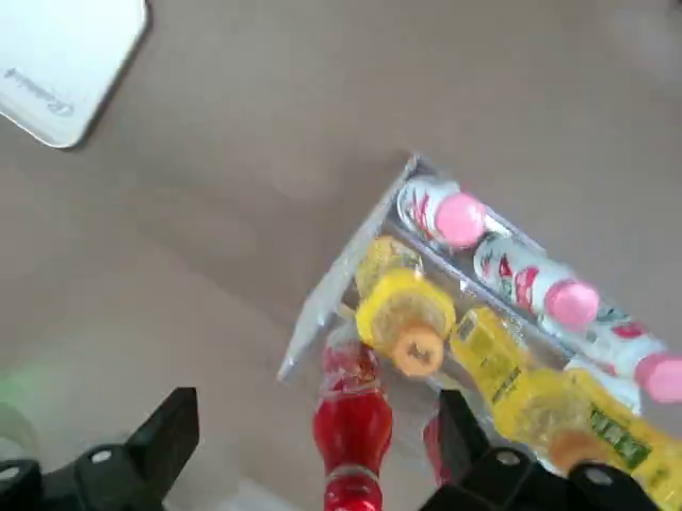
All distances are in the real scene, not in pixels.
<question>Calculate the distance from the spot at pixel <203, 111> to the spot at pixel <255, 450>.</question>
<answer>470 mm</answer>
<question>Roughly how much farther back than the spot at pixel <593, 490> is the spot at pixel <402, 324>?</question>
<answer>156 mm</answer>
<question>How far would I have to move to get from the spot at pixel <38, 350> to the spot at pixel <593, 490> in a straight line?</question>
<answer>688 mm</answer>
<question>From this vantage point, how far off is the spot at pixel <344, 158>?</question>
<answer>511 mm</answer>
<question>Which has the larger depth value, the spot at pixel <255, 450> or the spot at pixel <452, 155>?</question>
<answer>the spot at pixel <255, 450></answer>
